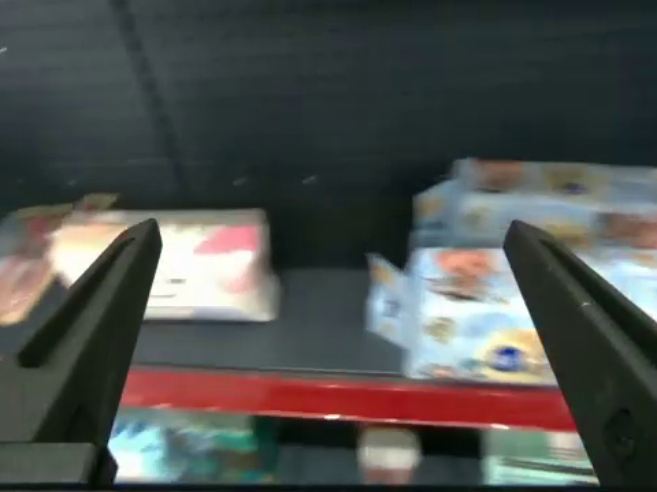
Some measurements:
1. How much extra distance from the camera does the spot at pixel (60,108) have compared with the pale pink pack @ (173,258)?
~18.1 cm
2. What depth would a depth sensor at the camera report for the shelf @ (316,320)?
~45.4 cm
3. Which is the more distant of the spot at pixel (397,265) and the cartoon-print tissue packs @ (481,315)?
The spot at pixel (397,265)
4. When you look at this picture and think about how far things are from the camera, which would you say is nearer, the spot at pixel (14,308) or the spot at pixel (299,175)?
The spot at pixel (14,308)
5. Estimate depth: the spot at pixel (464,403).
~39.5 cm
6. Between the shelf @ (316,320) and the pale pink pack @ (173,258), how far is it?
~15.4 cm
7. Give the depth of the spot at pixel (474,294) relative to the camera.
~33.8 cm
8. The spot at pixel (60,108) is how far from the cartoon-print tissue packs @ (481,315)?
~57.9 cm
